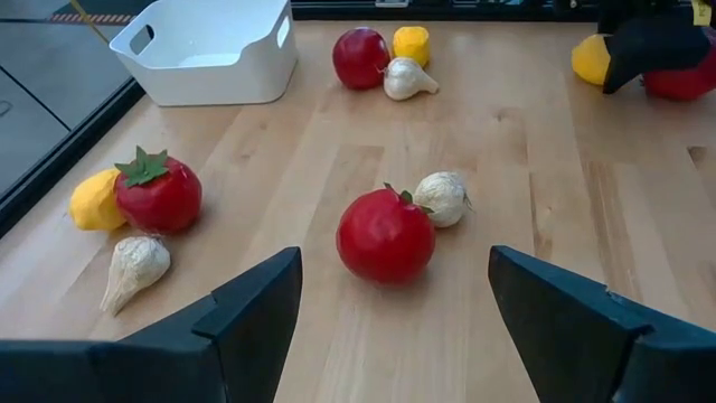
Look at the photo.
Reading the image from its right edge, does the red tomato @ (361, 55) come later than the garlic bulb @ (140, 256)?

no

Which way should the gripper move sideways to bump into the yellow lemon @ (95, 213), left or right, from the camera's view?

left

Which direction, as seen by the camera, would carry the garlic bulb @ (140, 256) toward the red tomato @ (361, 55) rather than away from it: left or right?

right

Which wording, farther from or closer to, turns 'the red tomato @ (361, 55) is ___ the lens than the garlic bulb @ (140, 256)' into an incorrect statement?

closer to

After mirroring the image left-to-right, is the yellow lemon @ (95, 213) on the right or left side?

right

